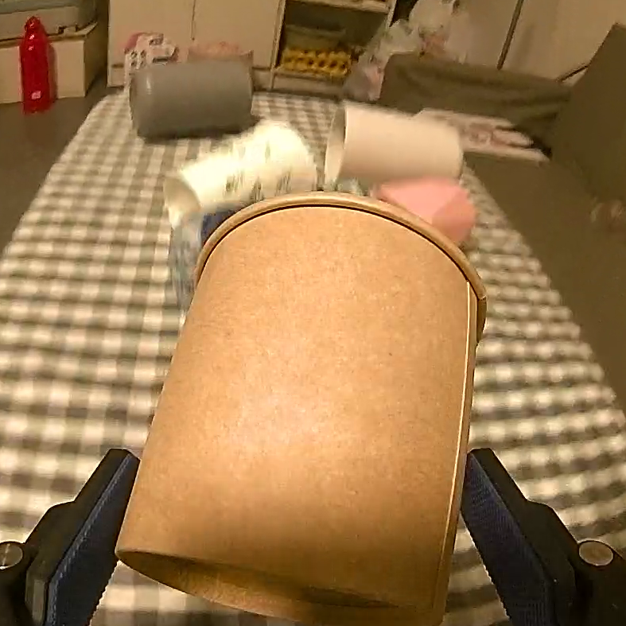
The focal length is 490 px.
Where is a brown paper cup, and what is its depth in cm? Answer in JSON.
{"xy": [301, 473], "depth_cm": 7.5}
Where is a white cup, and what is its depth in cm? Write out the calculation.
Pixel: (266, 161)
Edge pixels: (163, 188), (308, 151)
Apparent size = √((308 - 163)² + (188 - 151)²) = 150 px
True size ≈ 9.3 cm
Depth = focal length × true size / apparent size = 490 × 9.3 / 150 = 30.4 cm
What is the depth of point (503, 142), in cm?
107.4
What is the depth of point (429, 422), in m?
0.09
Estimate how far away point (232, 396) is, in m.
0.08
